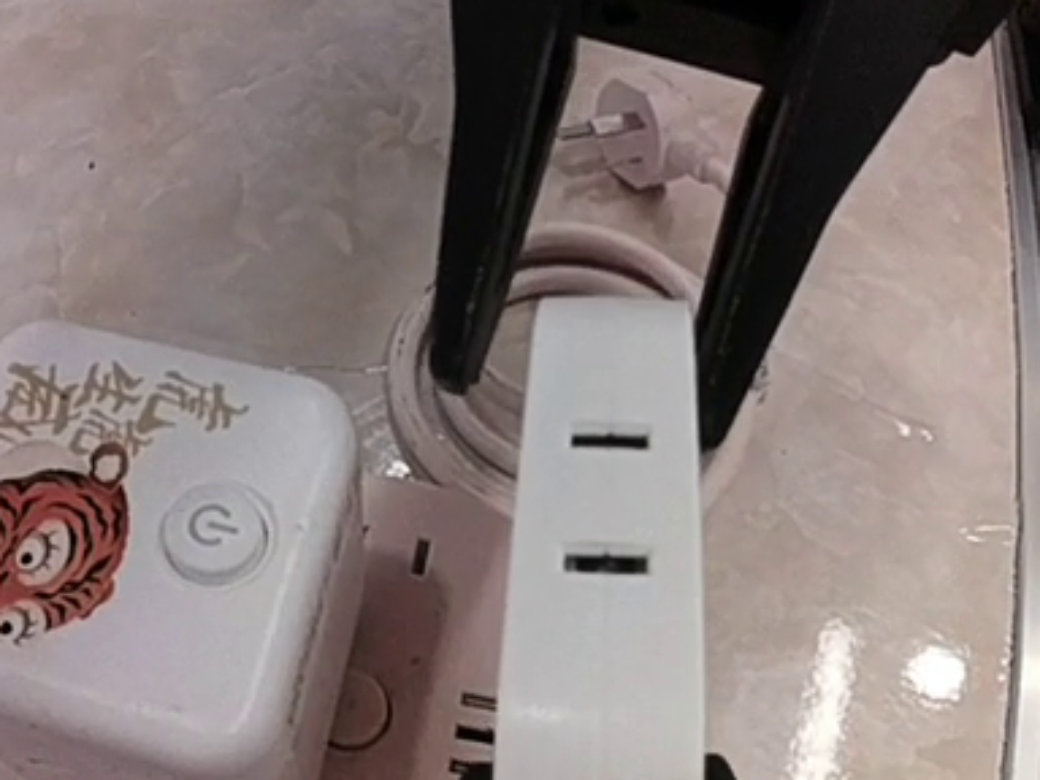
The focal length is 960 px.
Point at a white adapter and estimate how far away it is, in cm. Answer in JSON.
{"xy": [597, 767], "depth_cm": 6.8}
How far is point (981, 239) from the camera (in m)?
0.32
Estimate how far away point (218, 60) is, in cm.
32.4
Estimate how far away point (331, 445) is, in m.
0.12
